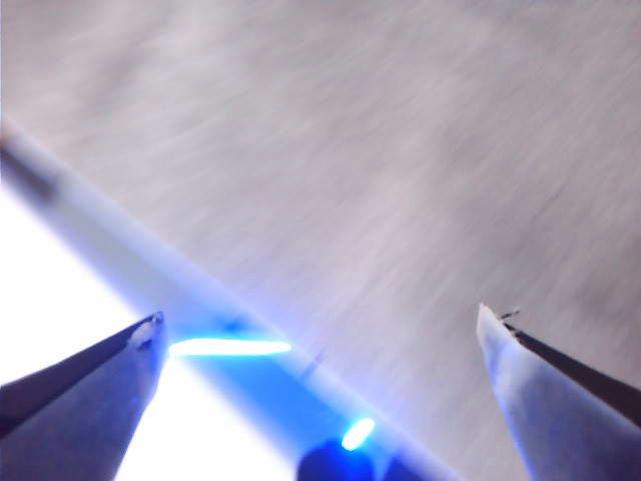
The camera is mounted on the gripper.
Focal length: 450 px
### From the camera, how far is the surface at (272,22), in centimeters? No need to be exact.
27 centimeters

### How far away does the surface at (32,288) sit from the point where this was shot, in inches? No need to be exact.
13 inches

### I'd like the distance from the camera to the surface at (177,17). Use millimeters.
299 millimeters

